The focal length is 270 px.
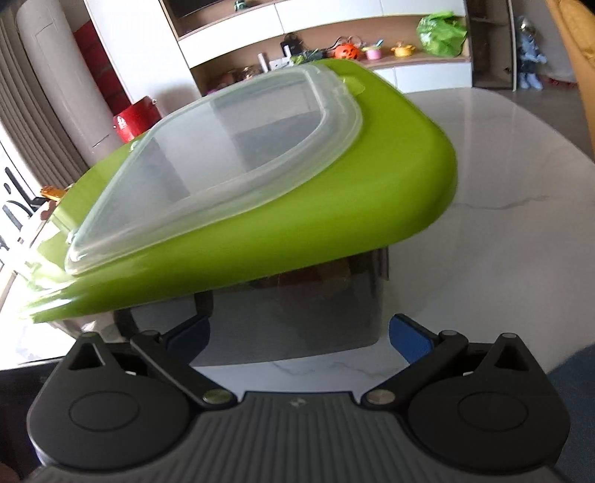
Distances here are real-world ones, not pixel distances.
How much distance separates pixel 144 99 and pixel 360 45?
1348 mm

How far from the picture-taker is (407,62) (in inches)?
50.45

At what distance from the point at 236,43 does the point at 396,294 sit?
1561mm

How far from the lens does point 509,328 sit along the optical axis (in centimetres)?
17.4

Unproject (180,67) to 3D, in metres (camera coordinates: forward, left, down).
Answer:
(1.210, 0.666, -1.052)

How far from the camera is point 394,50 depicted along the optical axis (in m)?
1.363

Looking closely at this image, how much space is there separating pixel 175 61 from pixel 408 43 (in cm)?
146.7

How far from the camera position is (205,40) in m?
1.124

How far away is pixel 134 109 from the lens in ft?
3.568

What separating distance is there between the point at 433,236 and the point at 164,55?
5.451 feet

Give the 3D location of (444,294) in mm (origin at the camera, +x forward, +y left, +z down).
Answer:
(216, -125, 34)

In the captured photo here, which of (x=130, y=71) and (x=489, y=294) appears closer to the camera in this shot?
(x=489, y=294)

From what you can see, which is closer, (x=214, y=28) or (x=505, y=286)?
(x=505, y=286)

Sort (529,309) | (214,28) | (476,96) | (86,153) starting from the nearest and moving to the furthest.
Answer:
(529,309) → (476,96) → (214,28) → (86,153)

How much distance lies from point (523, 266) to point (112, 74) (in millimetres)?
2170

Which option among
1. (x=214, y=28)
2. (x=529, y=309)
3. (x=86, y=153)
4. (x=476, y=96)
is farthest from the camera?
(x=86, y=153)

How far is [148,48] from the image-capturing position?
3.541 feet

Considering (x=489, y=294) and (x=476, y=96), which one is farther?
(x=476, y=96)

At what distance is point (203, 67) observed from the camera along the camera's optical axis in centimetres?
141.3

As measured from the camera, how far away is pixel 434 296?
21.7cm

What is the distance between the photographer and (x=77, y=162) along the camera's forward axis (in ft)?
4.445

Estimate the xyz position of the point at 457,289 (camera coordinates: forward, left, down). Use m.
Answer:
(0.214, -0.138, 0.031)

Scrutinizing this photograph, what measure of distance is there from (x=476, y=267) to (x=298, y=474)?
0.246 metres
